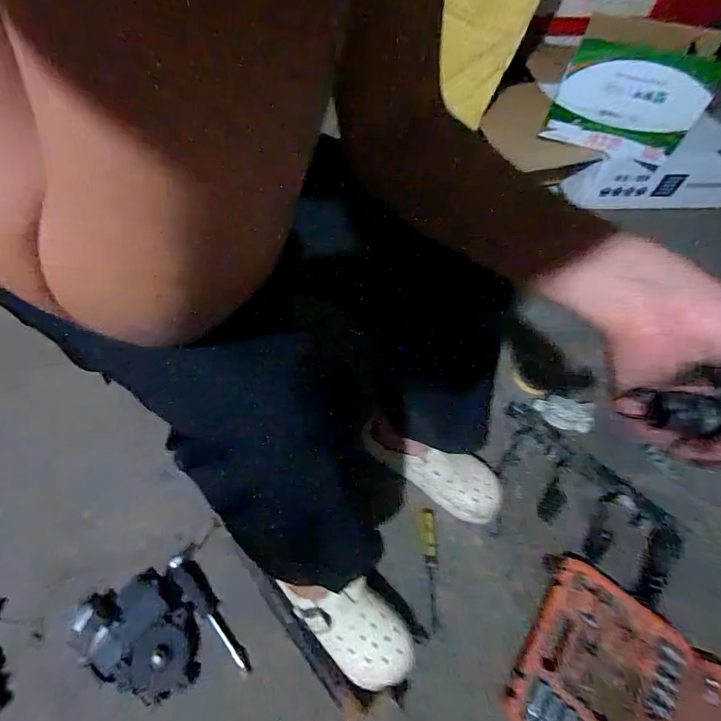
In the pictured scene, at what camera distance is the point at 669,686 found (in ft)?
1.866

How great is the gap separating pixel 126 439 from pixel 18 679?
0.333 metres

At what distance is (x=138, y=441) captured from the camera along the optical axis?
2.219 feet

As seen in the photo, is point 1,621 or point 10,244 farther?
point 1,621

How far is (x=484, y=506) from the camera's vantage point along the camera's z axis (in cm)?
65.3

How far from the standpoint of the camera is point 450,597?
0.614 meters

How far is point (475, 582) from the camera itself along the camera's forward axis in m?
0.633

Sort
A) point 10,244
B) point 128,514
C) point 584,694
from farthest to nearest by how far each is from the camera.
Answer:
point 128,514 → point 584,694 → point 10,244

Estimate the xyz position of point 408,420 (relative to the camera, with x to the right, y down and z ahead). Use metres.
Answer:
(0.070, 0.092, 0.592)

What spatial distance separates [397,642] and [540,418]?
48.3 cm

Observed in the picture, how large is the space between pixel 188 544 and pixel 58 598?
187 mm

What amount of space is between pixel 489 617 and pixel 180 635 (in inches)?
17.82

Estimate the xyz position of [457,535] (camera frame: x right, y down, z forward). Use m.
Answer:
(0.159, 0.293, 0.657)

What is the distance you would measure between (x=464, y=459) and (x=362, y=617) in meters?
0.286

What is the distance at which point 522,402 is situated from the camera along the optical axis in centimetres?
80.3

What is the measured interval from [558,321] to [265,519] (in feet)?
2.536

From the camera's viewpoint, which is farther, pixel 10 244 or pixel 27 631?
pixel 27 631

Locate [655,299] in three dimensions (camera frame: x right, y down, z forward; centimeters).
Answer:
(16.1, -3.4, 21.8)

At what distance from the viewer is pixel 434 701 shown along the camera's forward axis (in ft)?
1.757

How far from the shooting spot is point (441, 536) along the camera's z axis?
65.0 cm

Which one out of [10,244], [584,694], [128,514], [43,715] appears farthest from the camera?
[128,514]

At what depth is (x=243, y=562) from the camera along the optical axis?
0.573 m

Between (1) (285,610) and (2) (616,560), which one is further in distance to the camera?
(2) (616,560)
